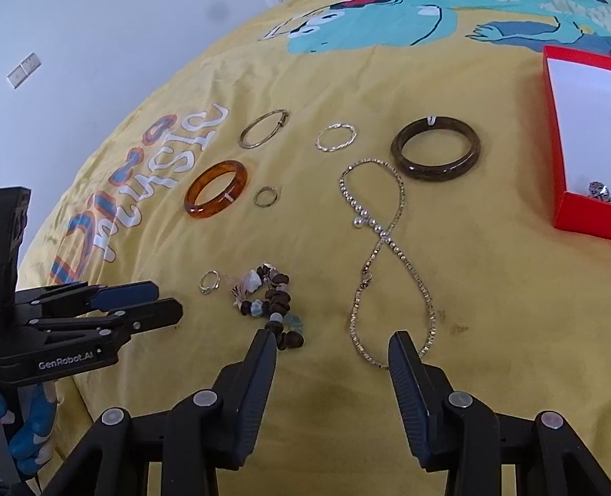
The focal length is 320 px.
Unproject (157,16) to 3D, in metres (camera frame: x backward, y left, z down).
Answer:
(-1.311, 0.874, -1.316)

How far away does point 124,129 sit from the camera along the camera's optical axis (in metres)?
0.688

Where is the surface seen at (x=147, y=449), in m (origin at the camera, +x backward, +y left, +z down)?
(-0.062, 0.042, 0.051)

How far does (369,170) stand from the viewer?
251 millimetres

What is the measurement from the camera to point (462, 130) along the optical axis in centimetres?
23.4

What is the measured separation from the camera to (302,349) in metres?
0.185

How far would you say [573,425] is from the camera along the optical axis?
0.096 m

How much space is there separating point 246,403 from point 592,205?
20.2 centimetres

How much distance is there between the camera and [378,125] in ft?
0.912

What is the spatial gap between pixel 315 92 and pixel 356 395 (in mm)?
341

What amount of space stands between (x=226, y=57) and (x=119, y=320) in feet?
2.249

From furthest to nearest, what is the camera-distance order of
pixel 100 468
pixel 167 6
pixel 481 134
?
pixel 167 6 > pixel 481 134 > pixel 100 468

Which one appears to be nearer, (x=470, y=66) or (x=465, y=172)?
(x=465, y=172)

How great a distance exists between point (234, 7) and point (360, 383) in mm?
2406

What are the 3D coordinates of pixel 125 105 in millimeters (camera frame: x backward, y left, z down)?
(-1350, 951, -742)

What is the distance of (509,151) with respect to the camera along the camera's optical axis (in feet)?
0.667

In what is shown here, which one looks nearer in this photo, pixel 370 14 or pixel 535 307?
pixel 535 307

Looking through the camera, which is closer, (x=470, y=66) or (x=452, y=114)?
(x=452, y=114)

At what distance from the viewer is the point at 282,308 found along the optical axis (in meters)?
0.195

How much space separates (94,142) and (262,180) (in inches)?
57.80

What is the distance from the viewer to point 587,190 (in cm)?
15.6

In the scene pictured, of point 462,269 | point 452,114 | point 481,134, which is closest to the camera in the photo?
point 462,269

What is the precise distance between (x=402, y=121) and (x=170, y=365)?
285 mm
